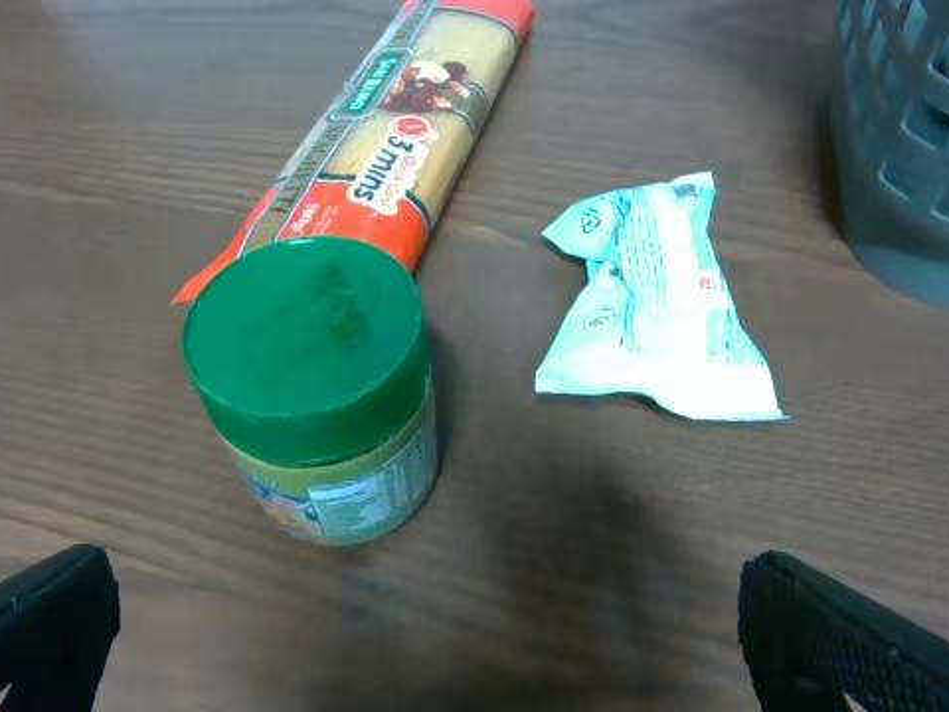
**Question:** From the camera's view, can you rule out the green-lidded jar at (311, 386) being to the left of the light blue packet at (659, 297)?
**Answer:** no

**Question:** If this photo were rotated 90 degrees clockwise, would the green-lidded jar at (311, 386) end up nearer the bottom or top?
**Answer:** top

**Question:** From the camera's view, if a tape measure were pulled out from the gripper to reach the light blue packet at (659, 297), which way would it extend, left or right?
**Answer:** right

